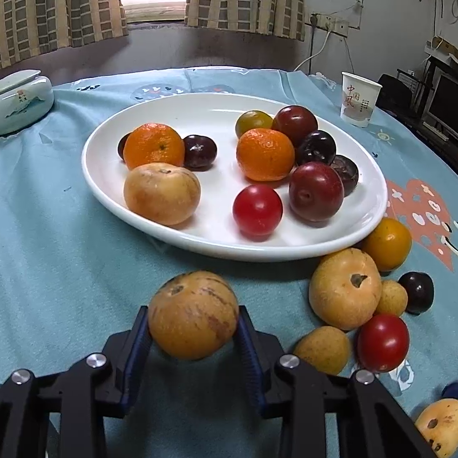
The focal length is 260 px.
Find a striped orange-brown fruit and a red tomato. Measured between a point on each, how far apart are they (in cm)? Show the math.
Striped orange-brown fruit: pixel (190, 307), depth ≈ 9.8 cm
Red tomato: pixel (382, 343), depth ≈ 9.5 cm
Difference in the image plane ≈ 9.8 cm
Depth difference = 9.8 - 9.5 = 0.3 cm
Straight-line distance = √(difference in the image plane² + depth difference²) = √(9.8² + 0.3²) = 9.8 cm
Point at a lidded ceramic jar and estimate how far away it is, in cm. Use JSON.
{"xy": [17, 103], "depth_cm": 28.3}
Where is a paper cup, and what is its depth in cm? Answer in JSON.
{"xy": [359, 99], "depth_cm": 29.7}
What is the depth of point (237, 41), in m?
0.79
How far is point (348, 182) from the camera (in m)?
0.18
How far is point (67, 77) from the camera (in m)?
0.79
